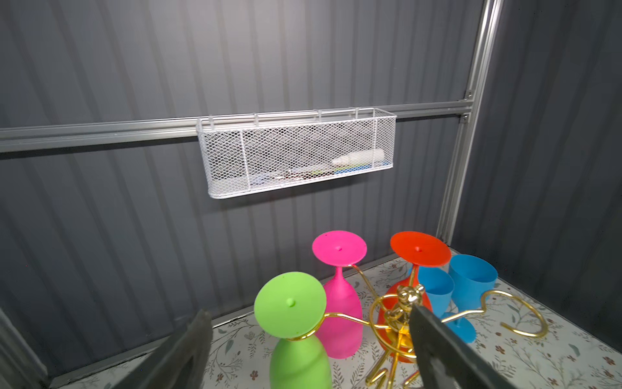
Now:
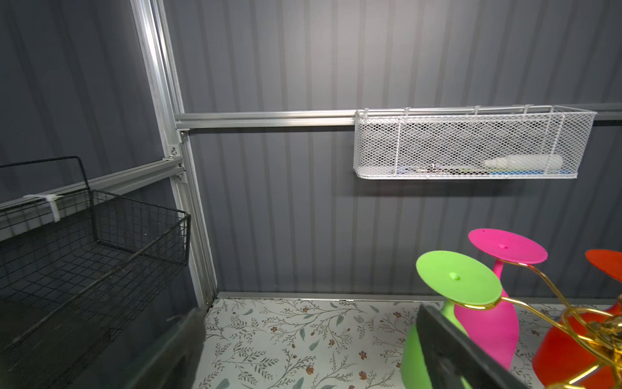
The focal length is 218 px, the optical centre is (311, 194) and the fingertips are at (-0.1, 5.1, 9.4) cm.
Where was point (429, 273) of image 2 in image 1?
[266, 309]
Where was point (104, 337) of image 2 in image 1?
out of view
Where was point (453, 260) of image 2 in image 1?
[292, 283]
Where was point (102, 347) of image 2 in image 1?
out of view
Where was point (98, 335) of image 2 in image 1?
out of view
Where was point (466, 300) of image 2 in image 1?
[292, 333]
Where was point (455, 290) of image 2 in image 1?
[286, 322]
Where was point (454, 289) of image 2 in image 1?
[285, 321]
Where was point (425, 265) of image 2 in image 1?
[265, 300]
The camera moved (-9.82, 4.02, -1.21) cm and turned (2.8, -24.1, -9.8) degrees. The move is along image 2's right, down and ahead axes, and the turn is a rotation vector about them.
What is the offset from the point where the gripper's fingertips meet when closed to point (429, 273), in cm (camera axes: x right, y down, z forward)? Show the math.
Match in image 1: (266, 309)
Lens distortion: small
With the camera's turn undone = (266, 309) rotated by (-2.8, 24.1, 9.8) degrees = (338, 319)
Disparity in x = 338 − 429 = -91 px
Pixels from centre = 338 − 311 = 27 px
Depth = (focal length × move right − pixels from centre × move ahead) ÷ disparity = (218 × (-9.82) − 27 × (-1.21)) ÷ (-91) = (-2140.76 − (-32.67)) ÷ (-91) = -2108.09 ÷ (-91) = 23.2 cm
Right of the camera ≈ 12.5 cm
Down from the camera ≈ 7.8 cm
From the fingertips = (right, down, depth) − fingertips = (12.5, 7.8, 23.2) − (-0.1, 5.1, 9.4) = (12.6, 2.7, 13.8) cm
Would closing now pinch that exact spot? no
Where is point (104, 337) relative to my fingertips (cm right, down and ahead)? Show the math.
Match in image 1: out of view, so can't triangulate
Depth ≈ 21.9 cm
Right of the camera ≈ -20.9 cm
Down from the camera ≈ 13.4 cm
From the fingertips = (right, down, depth) − fingertips = (-20.9, 13.4, 21.9) − (-0.1, 5.1, 9.4) = (-20.8, 8.3, 12.5) cm
Would closing now pinch that exact spot? no
